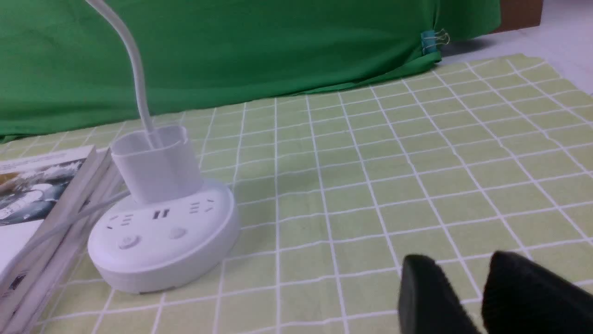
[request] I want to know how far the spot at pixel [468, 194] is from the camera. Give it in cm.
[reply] 39.5
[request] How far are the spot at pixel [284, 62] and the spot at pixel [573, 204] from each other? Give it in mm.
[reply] 415
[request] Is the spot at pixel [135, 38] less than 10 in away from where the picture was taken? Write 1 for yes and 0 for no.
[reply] 0
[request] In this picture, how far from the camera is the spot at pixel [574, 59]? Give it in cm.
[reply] 60.2
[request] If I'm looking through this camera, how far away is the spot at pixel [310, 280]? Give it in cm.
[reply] 33.5
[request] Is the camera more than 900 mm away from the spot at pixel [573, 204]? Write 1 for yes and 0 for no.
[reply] 0
